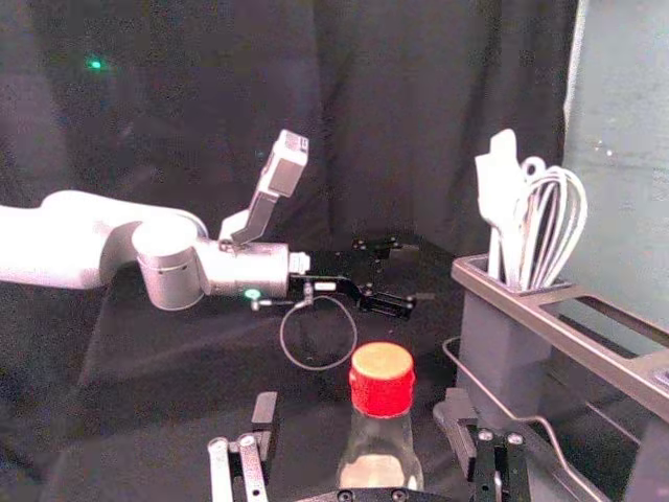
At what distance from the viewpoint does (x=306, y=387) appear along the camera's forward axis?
17.01 inches

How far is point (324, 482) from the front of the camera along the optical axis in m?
0.327

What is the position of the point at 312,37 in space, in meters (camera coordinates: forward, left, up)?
(0.728, 0.039, 0.383)

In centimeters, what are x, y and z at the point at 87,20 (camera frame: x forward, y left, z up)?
(64.5, 39.0, 36.7)

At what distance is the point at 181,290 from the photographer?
406 millimetres

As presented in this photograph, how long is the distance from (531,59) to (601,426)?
0.709 metres

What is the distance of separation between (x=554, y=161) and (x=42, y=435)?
3.842ft

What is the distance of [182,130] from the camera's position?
737mm

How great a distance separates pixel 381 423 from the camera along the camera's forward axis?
0.183 meters

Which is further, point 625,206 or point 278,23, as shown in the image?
point 625,206

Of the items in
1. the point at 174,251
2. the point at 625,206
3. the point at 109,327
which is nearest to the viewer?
the point at 174,251

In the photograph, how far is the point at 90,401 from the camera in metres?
0.414

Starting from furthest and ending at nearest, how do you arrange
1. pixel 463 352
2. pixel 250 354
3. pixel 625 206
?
1. pixel 625 206
2. pixel 250 354
3. pixel 463 352

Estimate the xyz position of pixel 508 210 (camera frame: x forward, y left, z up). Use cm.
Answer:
(28.6, -12.2, 2.9)

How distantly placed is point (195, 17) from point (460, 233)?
0.688 metres

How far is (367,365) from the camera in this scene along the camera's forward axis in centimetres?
18.5

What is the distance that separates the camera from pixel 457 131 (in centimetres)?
86.6

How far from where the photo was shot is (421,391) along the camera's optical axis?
0.426 m

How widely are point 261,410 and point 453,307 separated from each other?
477 millimetres

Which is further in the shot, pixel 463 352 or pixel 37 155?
pixel 37 155

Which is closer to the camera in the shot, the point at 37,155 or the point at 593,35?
the point at 37,155

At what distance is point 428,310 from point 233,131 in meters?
0.476

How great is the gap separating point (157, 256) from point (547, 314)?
32.0cm
